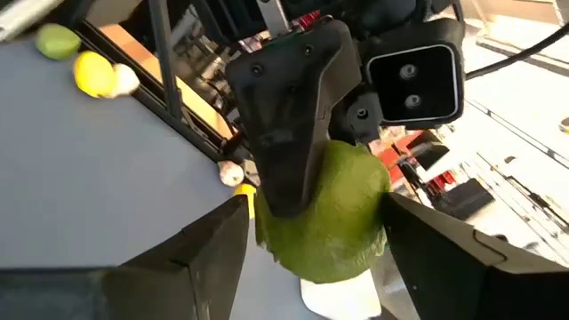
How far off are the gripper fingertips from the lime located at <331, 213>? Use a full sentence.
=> The lime located at <331, 213> sits 2 cm from the gripper's fingertips.
